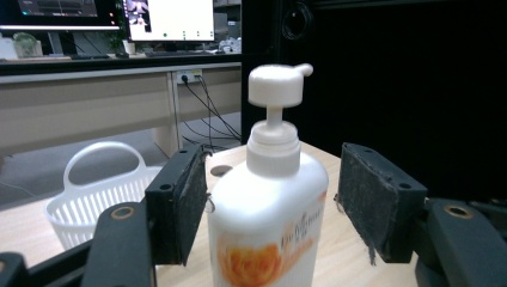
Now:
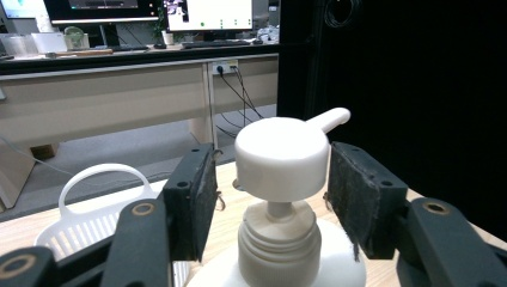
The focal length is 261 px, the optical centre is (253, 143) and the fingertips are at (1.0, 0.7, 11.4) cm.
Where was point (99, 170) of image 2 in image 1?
[98, 147]
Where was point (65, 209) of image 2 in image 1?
[67, 184]
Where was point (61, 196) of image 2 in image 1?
[65, 174]
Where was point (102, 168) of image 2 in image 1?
[99, 146]
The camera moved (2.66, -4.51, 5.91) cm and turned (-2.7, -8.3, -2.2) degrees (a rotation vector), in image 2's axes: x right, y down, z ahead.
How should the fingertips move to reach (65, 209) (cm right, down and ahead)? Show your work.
Match in image 1: (67, 184)
Lens distortion: small
With the camera's turn undone = (67, 184) rotated by (2.7, 8.3, 2.2) degrees = (119, 163)
Shift in x = 119 - 65 = 54 px
Pixels from centre = 119 - 253 = -134 px
Depth = (focal length · move right - pixels from centre · move ahead) / shift = (261 · 2.66 - (-134) · 5.91) / 54 = (694.26 - (-791.94)) / 54 = 1486.2 / 54 = 27.5 cm
Right of the camera ≈ -20.1 cm
Down from the camera ≈ 7.1 cm
From the fingertips = (right, down, depth) - fingertips = (-20.1, 7.1, 27.5) - (1.0, 0.7, 11.4) = (-21.1, 6.4, 16.1) cm
Would closing now pinch that exact spot? no
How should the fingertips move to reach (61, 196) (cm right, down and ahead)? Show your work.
Match in image 1: (65, 174)
Lens distortion: small
With the camera's turn undone = (65, 174) rotated by (2.7, 8.3, 2.2) degrees = (117, 154)
Shift in x = 117 - 61 = 56 px
Pixels from centre = 117 - 253 = -136 px
Depth = (focal length · move right - pixels from centre · move ahead) / shift = (261 · 2.66 - (-136) · 5.91) / 56 = (694.26 - (-803.76)) / 56 = 1498.02 / 56 = 26.8 cm
Right of the camera ≈ -20.0 cm
Down from the camera ≈ 5.5 cm
From the fingertips = (right, down, depth) - fingertips = (-20.0, 5.5, 26.8) - (1.0, 0.7, 11.4) = (-21.0, 4.8, 15.4) cm
Would closing now pinch that exact spot? no
